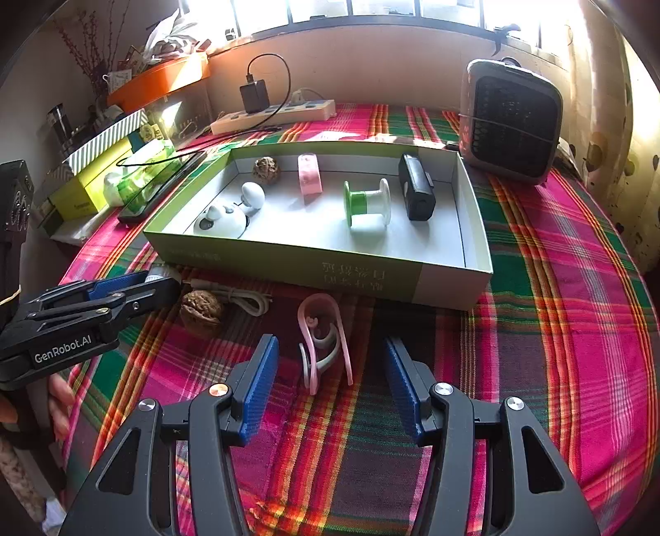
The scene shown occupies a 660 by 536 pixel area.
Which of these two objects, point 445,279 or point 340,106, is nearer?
point 445,279

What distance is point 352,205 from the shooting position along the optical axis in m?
0.172

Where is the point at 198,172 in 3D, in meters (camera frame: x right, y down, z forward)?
(-0.182, -0.146, 0.303)

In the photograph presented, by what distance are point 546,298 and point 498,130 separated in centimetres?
17.3

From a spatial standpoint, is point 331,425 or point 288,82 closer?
point 331,425

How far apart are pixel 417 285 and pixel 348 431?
0.080 meters

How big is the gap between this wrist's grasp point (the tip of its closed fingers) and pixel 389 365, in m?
0.036

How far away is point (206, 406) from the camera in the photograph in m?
0.065

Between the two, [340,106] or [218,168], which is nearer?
[218,168]

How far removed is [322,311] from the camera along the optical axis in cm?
13.5

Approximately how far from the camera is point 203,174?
0.217 m

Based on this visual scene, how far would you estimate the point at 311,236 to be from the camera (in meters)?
0.185

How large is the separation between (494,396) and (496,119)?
24.5 centimetres

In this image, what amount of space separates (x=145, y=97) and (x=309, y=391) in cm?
62.4

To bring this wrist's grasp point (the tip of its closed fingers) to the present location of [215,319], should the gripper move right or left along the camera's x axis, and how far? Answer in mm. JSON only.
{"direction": "left", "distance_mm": 64}

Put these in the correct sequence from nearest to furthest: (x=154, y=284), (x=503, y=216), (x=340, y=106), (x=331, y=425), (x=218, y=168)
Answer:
(x=331, y=425) → (x=154, y=284) → (x=503, y=216) → (x=218, y=168) → (x=340, y=106)

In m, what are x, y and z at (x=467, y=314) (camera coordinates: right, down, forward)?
(0.081, 0.022, 0.131)

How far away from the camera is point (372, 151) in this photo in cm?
21.4

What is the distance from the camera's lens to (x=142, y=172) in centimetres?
29.9

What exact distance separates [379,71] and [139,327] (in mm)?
583

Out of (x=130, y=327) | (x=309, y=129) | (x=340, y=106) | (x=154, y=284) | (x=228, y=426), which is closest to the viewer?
(x=228, y=426)

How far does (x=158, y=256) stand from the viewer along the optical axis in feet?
0.645

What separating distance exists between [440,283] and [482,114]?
0.660 feet

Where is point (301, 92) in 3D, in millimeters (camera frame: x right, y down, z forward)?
(-52, -360, 397)

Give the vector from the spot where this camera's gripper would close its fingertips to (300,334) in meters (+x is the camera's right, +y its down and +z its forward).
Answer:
(-0.017, -0.005, 0.009)

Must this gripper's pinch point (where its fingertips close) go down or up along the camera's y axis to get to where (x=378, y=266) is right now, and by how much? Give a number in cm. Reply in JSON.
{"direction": "up", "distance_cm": 4.2}

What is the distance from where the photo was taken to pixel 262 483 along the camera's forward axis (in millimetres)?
88
